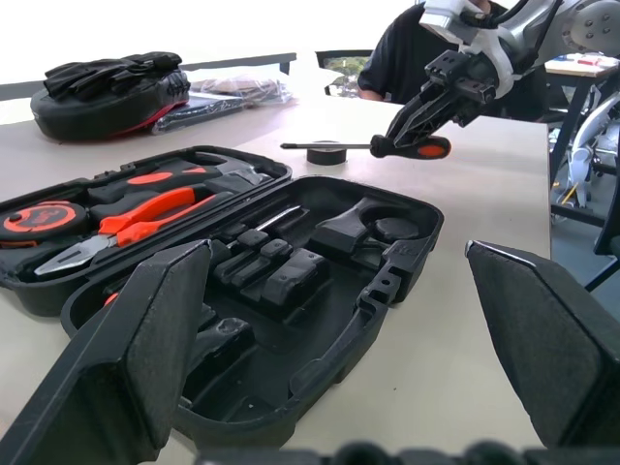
The camera sees the spot at 209,171 at a depth of 366mm.
From where the picture was taken, the spot at 310,232 is about 305mm away.
From the look of it, the spot at 171,265 is 79mm from the camera.
Measured from the camera, the spot at 246,260 is 250mm away.
